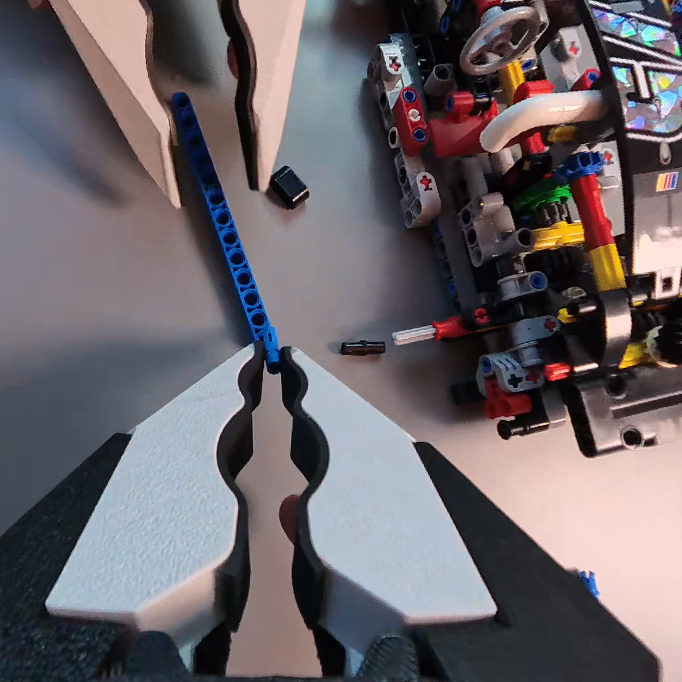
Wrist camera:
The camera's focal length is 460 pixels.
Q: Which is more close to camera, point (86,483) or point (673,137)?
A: Point (86,483).
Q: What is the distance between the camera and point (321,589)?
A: About 6.8 cm.
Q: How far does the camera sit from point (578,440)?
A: About 15.1 cm.
